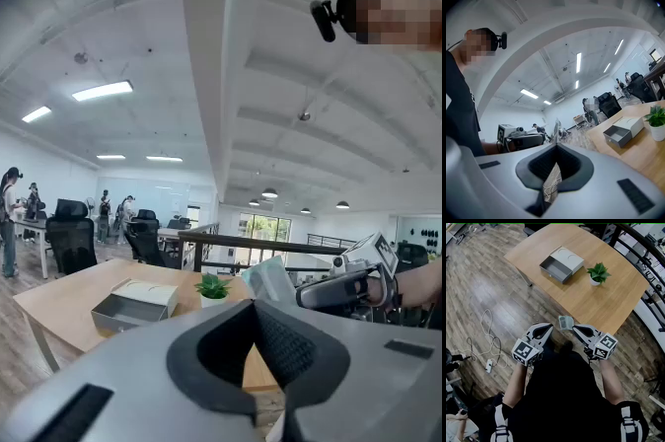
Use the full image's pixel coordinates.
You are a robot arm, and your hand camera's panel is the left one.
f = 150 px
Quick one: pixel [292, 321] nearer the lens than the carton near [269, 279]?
yes
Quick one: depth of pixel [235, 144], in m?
About 4.454 meters.
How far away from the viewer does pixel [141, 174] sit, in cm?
Somewhere near 579.3 centimeters.
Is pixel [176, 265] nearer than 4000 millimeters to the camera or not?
yes
